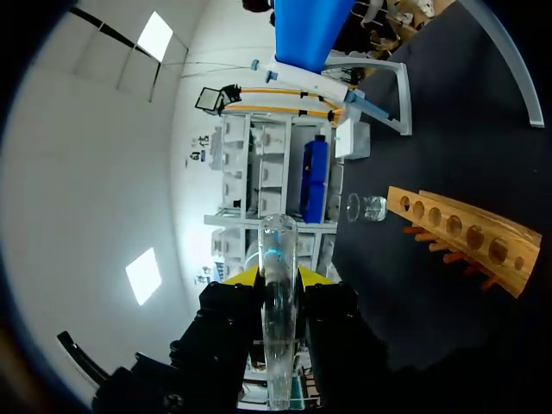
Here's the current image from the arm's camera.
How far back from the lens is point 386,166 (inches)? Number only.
15

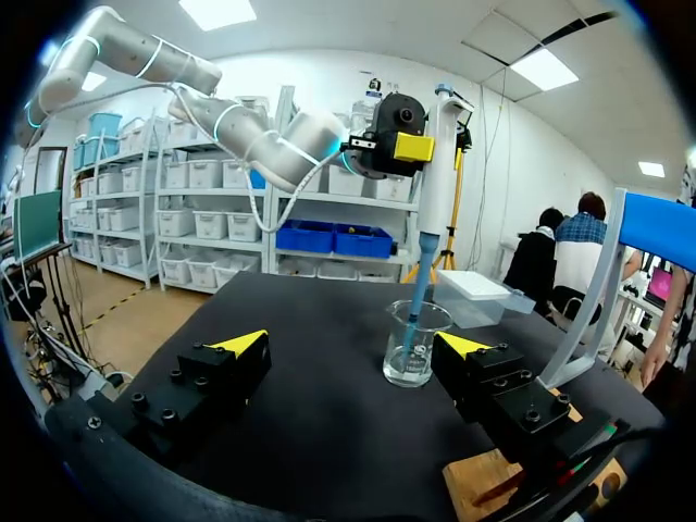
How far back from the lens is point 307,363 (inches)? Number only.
9

